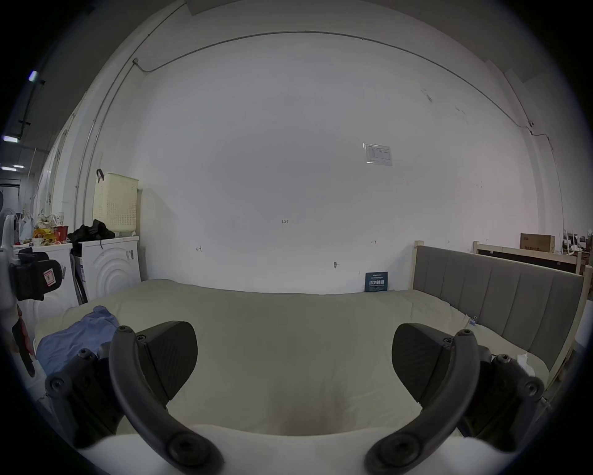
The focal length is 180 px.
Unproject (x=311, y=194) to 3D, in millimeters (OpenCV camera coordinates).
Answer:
(97, -285, 1129)

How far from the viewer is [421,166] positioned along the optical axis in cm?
108.7

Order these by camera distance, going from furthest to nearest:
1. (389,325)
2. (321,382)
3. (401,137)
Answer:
(401,137) > (389,325) > (321,382)

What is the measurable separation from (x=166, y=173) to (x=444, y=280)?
210.5cm

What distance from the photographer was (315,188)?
3.694ft

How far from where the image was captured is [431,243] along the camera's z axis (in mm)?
1113

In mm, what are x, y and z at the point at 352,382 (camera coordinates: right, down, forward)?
(151, 394, 354)

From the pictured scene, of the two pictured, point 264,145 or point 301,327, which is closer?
point 301,327

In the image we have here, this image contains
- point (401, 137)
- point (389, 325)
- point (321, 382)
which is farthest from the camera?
point (401, 137)

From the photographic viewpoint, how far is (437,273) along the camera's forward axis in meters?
0.79

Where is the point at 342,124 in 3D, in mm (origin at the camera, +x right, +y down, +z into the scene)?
(337, -836, 1093)

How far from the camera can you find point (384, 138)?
108.8 cm

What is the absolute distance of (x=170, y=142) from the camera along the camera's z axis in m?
1.14

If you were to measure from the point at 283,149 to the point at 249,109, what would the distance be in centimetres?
48.2

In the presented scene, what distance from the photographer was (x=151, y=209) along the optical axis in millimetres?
1171

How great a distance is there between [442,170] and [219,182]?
5.883 feet

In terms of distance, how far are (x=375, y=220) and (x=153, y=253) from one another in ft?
5.89

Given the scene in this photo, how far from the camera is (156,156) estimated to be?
3.773 feet

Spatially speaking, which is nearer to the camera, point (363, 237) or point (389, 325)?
point (389, 325)

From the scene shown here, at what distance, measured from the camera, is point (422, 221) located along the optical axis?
111.0cm

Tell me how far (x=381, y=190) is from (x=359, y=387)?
3.785 ft

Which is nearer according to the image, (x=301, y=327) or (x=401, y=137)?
(x=301, y=327)

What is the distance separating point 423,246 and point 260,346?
1144 mm
